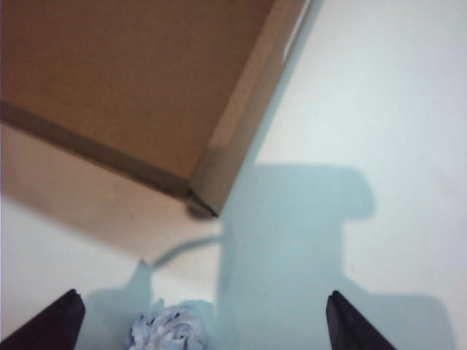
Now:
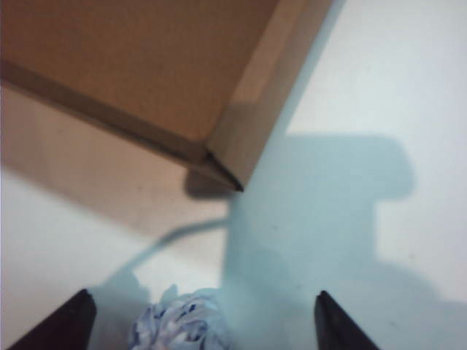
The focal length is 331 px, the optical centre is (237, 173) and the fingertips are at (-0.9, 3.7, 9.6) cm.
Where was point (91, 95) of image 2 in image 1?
[90, 136]
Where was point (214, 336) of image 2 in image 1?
[195, 336]
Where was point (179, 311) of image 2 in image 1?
[167, 318]
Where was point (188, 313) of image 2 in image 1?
[174, 319]
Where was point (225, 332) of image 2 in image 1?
[203, 333]
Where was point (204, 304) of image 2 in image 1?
[187, 312]
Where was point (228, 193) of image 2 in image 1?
[208, 218]
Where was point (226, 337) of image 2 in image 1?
[205, 338]
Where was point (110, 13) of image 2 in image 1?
[106, 67]
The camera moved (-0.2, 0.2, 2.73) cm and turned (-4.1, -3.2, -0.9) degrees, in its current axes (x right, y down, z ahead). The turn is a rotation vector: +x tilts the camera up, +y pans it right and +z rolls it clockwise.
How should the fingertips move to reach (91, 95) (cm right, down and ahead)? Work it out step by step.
In image 1: (90, 136)
Lens distortion: small
Without the rotation = (90, 136) rotated by (4.1, 3.2, 0.9) degrees = (111, 111)
Shift in x = 111 − 91 = 20 px
Pixels from centre = 111 − 237 = -126 px
Depth = (focal length × move right − pixels from centre × move ahead) / shift = (331 × (-0.2) − (-126) × 2.73) / 20 = (-66.2 − (-343.98)) / 20 = 277.78 / 20 = 13.9 cm
Right of the camera = (x − centre x) × depth / focal length = (91 − 237) × 13.9 / 331 = -6.1 cm
Down from the camera = (y − centre y) × depth / focal length = (95 − 173) × 13.9 / 331 = -3.3 cm
From the fingertips = (right, down, depth) − fingertips = (-6.1, -3.3, 13.9) − (-0.9, 3.7, 9.6) = (-5.2, -7.0, 4.3) cm
Between the fingers? no
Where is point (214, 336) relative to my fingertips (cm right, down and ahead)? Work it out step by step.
In image 1: (195, 336)
Lens distortion: small
Without the rotation = (195, 336) rotated by (4.1, 3.2, 0.9) degrees = (212, 306)
Shift in y = 306 − 336 = -30 px
Pixels from centre = 306 − 173 = 133 px
Depth = (focal length × move down − pixels from centre × move ahead) / shift = (331 × 0.2 − 133 × 2.73) / (-30) = (66.2 − 363.09) / (-30) = -296.89 / (-30) = 9.9 cm
Right of the camera = (x − centre x) × depth / focal length = (214 − 237) × 9.9 / 331 = -0.7 cm
Down from the camera = (y − centre y) × depth / focal length = (336 − 173) × 9.9 / 331 = 4.9 cm
From the fingertips = (right, down, depth) − fingertips = (-0.7, 4.9, 9.9) − (-0.9, 3.7, 9.6) = (0.2, 1.2, 0.3) cm
Between the fingers? maybe
